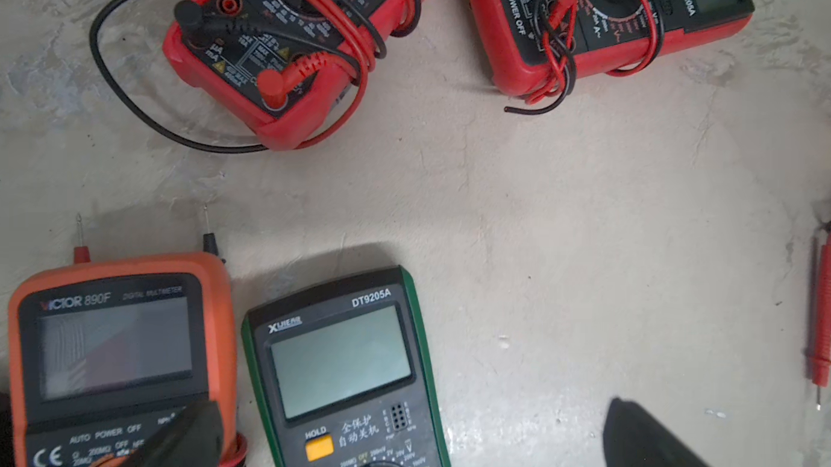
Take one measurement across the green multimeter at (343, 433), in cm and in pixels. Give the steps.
Real span ≈ 7.9 cm
Edges: (271, 449), (438, 413)
Span in pixels = √((438 - 271)² + (449 - 413)²) = 171 px
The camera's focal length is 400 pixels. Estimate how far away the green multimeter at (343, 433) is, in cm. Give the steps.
Distance from the camera = focal length · real span / span in pixels = 400 · 7.9 / 171 = 18.5 cm
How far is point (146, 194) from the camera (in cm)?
20.9
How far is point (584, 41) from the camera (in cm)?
22.3
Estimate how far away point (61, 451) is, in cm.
15.4
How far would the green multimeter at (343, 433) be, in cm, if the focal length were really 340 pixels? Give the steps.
Distance from the camera = focal length · real span / span in pixels = 340 · 7.9 / 171 = 15.7 cm
